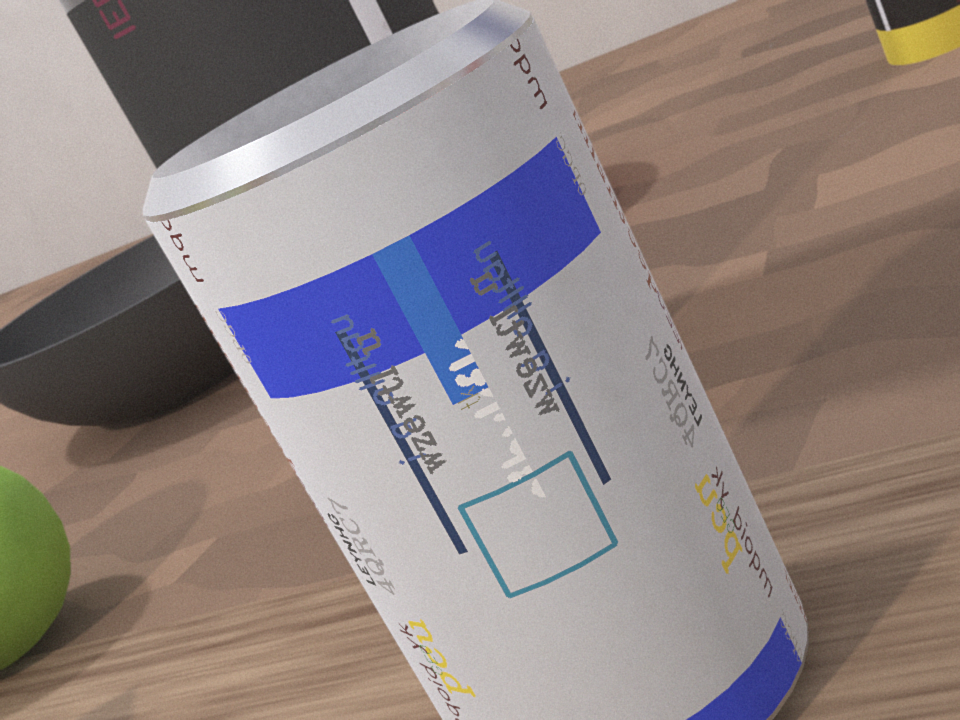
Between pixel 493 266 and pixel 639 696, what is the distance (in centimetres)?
7.1

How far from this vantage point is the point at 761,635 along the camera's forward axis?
20.5cm

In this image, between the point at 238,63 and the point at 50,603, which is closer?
the point at 238,63

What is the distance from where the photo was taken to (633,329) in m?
0.189

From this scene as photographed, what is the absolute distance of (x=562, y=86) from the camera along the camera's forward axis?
0.190 metres

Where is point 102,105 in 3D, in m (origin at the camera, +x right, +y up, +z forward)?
(-0.309, 0.208, 1.049)

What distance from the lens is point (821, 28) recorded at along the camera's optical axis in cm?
63.3

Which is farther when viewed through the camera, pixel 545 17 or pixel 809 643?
pixel 545 17

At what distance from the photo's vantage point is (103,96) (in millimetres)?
1043

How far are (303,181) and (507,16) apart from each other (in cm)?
4.0

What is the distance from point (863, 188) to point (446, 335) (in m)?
0.274

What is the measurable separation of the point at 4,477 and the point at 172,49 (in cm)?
14.7

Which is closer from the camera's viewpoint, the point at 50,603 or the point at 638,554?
the point at 638,554

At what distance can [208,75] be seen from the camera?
30.9cm

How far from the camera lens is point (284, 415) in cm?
18.9

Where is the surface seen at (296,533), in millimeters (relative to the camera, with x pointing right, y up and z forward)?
(-54, -51, 375)

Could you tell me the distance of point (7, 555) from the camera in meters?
0.362
